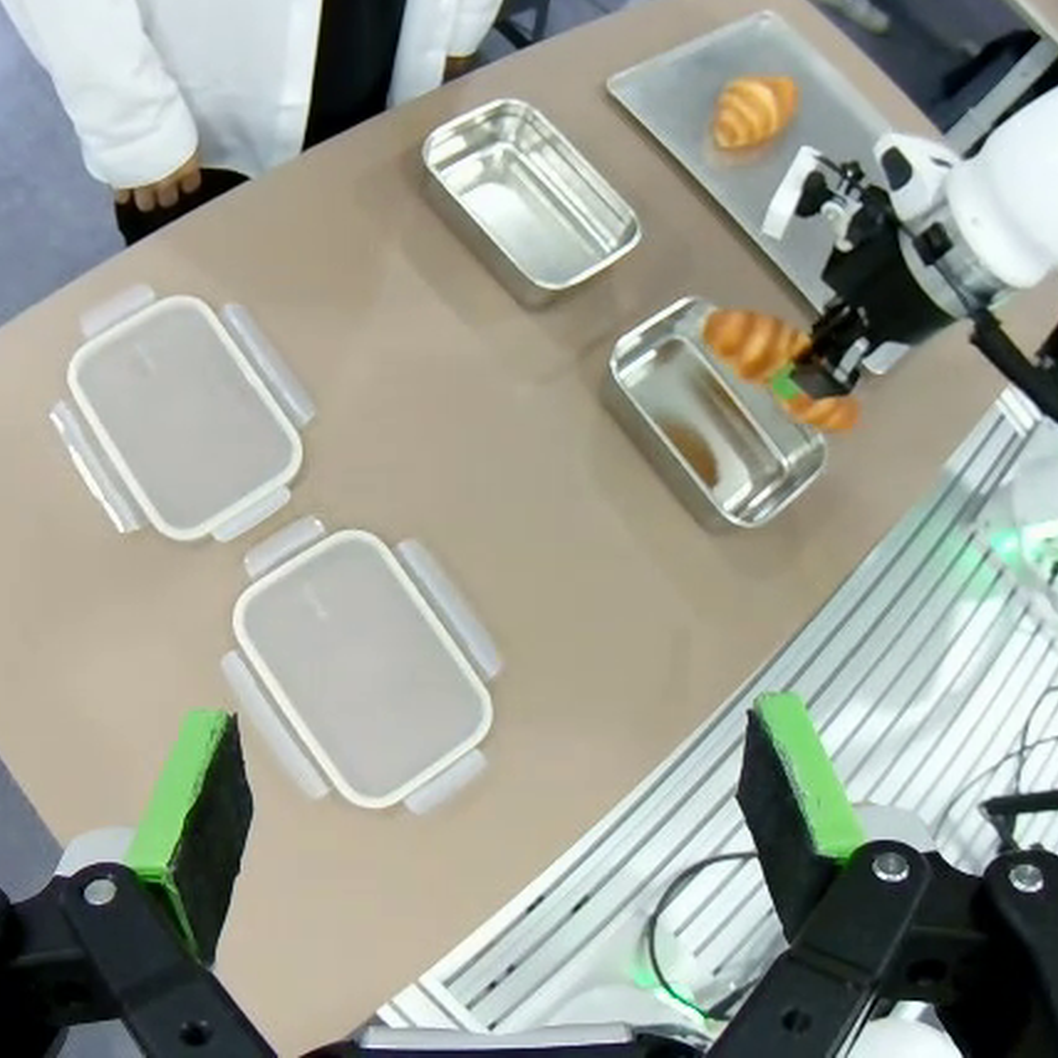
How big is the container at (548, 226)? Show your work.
Actual span ~ 18.7 cm
Edge pixels: (457, 119), (593, 277)
Span in the image = sqrt((593 - 457)**2 + (277 - 119)**2) = 208 px
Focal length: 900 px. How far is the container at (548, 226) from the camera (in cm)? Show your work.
Distance = focal length * actual span / span in the image = 900 * 18.7 / 208 = 80.9 cm
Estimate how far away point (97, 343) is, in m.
0.67
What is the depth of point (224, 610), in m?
0.63
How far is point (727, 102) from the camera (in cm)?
87.1
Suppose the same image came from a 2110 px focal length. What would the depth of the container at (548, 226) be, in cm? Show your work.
Distance = focal length * actual span / span in the image = 2110 * 18.7 / 208 = 189.7 cm
